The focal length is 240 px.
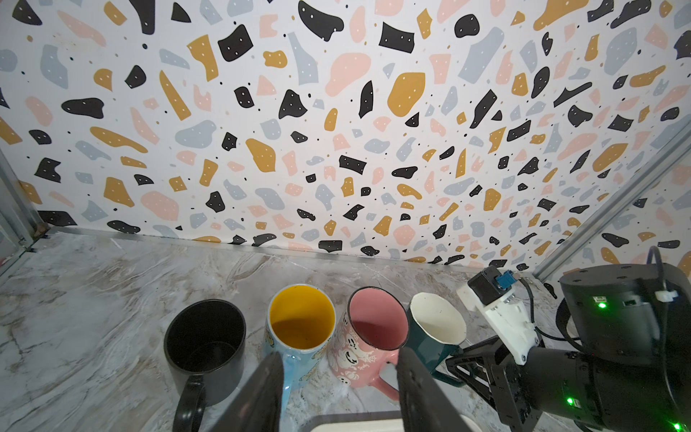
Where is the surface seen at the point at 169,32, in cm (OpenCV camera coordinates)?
(-21.1, -22.4, 29.8)

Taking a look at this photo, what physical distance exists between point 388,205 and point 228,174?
31.8 centimetres

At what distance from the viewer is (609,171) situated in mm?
553

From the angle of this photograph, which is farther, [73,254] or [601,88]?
[601,88]

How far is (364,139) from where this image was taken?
0.425m

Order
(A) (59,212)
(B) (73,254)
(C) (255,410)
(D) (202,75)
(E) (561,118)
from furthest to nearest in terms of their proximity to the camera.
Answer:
(E) (561,118)
(A) (59,212)
(B) (73,254)
(D) (202,75)
(C) (255,410)

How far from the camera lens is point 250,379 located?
0.077 meters

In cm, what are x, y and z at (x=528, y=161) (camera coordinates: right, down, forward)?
(39.3, -12.9, 50.7)

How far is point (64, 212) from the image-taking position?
419 millimetres

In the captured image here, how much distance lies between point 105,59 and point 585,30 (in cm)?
67.9

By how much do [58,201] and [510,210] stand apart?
0.900 m

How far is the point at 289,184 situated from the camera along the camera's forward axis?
1.495 feet

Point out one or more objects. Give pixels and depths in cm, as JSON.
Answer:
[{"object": "pink mug", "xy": [373, 328], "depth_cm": 38.1}, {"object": "black mug", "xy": [204, 337], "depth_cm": 32.6}, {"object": "dark green mug", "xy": [436, 325], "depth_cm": 38.2}, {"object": "yellow-lined blue mug", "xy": [301, 321], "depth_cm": 35.3}]

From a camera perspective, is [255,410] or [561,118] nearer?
[255,410]

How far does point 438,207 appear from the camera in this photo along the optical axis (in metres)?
0.548

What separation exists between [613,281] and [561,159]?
447mm

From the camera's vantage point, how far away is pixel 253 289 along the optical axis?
43.2 cm

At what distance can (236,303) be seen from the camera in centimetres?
40.5
